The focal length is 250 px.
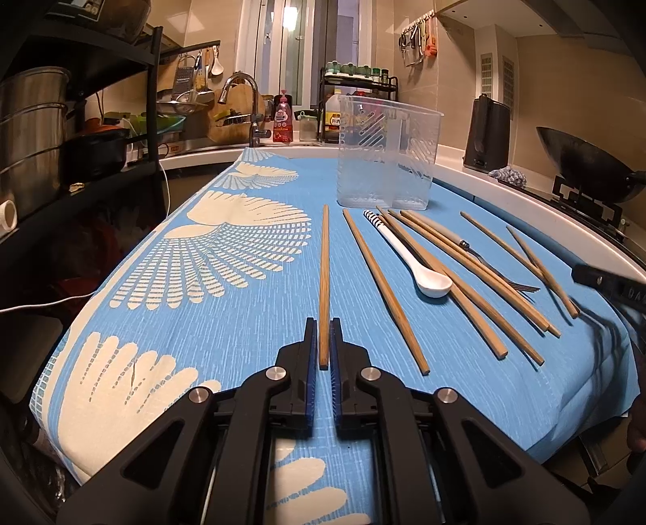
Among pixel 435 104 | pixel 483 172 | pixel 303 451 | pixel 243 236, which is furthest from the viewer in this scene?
pixel 435 104

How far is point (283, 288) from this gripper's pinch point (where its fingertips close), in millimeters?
51

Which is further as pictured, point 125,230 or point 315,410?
point 125,230

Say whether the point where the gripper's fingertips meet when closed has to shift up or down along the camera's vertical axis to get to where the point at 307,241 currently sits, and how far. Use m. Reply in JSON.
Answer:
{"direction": "up", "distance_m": 0.055}

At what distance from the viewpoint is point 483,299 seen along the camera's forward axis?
0.481ft

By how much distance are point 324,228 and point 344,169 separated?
4.55 inches

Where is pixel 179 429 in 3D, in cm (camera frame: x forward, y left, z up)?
(4.8, 3.9, -4.5)

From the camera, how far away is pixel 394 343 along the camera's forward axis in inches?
5.01

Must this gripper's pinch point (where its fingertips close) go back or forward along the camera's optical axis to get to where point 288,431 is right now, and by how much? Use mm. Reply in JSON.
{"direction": "back", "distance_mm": 50}

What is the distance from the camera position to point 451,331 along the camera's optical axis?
5.20 inches

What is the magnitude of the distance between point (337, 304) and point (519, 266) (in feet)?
0.703

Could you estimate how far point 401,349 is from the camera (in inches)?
4.81

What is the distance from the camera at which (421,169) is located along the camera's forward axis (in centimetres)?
33.3

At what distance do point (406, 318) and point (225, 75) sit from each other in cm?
145.7

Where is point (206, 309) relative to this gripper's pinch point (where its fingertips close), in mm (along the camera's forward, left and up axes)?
(11, 73, 5)

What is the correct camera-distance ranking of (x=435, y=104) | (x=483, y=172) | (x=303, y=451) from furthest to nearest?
(x=435, y=104), (x=483, y=172), (x=303, y=451)

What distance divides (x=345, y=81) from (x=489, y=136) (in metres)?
0.819

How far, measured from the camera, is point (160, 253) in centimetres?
18.5

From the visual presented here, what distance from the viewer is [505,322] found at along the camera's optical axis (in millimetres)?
126

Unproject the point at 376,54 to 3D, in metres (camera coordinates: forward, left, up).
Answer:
(1.033, -0.309, 1.205)

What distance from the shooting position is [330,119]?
1051mm

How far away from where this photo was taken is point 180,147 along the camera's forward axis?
3.395ft

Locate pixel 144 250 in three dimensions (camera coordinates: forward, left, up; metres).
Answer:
(0.186, 0.164, 0.011)

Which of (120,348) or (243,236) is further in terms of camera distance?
(243,236)

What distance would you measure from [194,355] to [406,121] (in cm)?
35.4

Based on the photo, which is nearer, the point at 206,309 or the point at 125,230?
the point at 206,309

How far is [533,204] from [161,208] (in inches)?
38.74
